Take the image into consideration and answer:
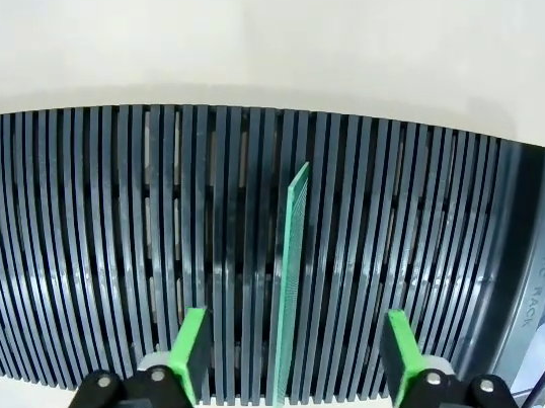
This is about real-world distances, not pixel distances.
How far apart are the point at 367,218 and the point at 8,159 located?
19.9 centimetres

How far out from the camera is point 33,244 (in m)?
0.173

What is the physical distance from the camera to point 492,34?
0.608ft

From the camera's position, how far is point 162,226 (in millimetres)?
180

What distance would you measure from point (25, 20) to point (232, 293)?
0.205 m

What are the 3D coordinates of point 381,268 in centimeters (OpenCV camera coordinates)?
(6.1, 3.6, 19.4)

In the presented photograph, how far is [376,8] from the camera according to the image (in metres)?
0.179

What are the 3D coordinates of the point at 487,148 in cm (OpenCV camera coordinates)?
(12.2, -3.3, 18.0)

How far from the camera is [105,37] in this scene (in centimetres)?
17.1

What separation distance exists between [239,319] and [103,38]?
0.175 m

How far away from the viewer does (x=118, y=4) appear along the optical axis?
0.548 ft

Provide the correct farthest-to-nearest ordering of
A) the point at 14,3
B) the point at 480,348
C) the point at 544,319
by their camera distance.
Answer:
the point at 544,319
the point at 480,348
the point at 14,3

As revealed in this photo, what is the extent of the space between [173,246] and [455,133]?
162 mm

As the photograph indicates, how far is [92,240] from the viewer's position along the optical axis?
178mm

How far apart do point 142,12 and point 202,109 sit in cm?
7.1

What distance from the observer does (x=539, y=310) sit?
0.594 feet

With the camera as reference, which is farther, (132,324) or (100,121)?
(132,324)

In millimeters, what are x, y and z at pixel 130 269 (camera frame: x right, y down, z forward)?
(-75, 34, 179)

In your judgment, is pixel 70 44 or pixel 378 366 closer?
pixel 70 44

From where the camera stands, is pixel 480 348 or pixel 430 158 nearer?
pixel 430 158

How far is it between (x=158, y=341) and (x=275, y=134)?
0.135 metres

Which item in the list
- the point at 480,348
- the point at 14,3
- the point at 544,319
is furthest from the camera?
the point at 544,319

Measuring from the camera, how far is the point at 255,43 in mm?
180
